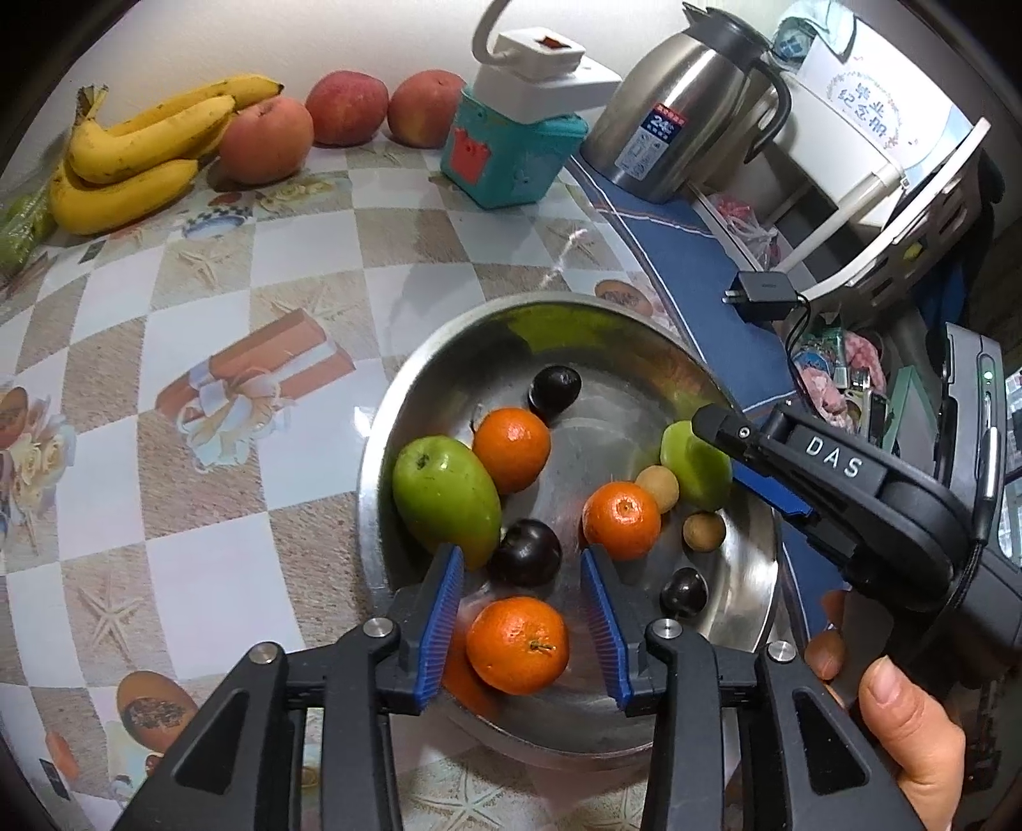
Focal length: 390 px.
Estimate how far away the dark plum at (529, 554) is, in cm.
16.2
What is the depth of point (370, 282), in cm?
19.5
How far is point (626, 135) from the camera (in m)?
0.313
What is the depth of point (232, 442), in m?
0.142
